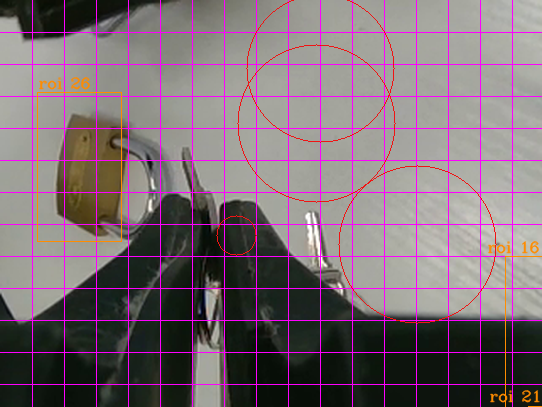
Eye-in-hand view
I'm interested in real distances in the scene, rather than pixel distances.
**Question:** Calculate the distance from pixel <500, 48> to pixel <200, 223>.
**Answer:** Estimated: 154 mm.

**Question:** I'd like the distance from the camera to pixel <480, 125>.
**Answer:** It's about 236 mm away.

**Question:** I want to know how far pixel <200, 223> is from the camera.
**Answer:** Roughly 121 mm from the viewpoint.

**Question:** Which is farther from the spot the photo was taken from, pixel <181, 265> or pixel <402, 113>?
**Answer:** Pixel <402, 113> is deeper.

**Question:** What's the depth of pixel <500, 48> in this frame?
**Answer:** About 230 mm.

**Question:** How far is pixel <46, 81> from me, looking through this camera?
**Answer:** 464 mm from the camera.

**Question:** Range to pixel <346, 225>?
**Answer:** Estimated at 277 mm.

